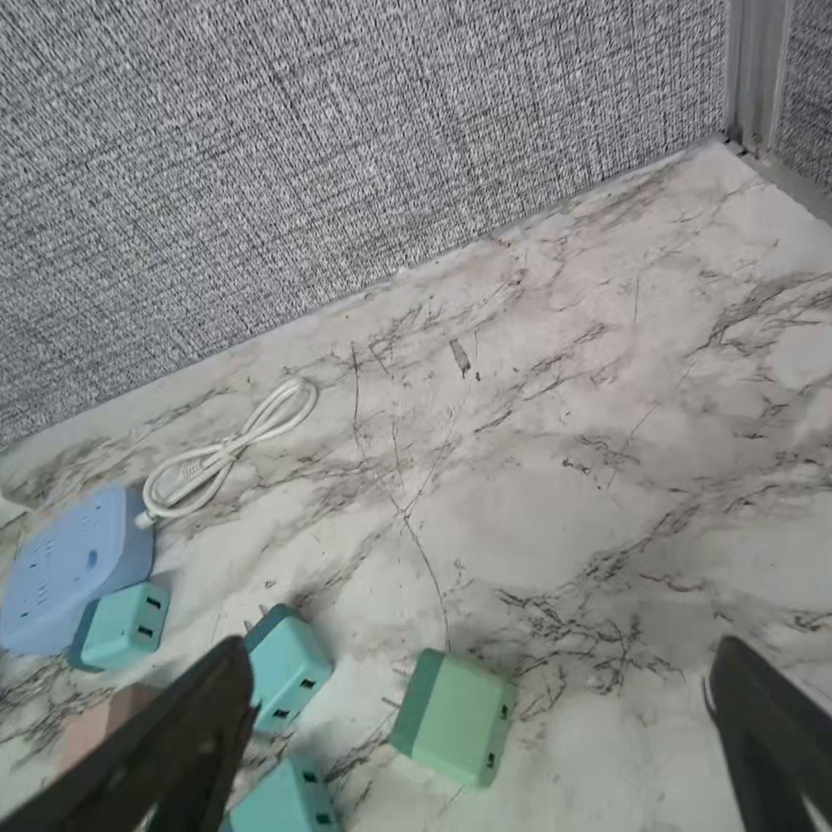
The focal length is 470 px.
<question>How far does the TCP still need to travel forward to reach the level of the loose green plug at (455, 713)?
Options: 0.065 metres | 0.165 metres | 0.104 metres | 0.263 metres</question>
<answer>0.065 metres</answer>
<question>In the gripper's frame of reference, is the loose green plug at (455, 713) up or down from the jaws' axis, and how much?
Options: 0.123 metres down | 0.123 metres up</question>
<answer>0.123 metres down</answer>
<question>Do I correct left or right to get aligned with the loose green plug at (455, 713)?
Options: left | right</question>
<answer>left</answer>
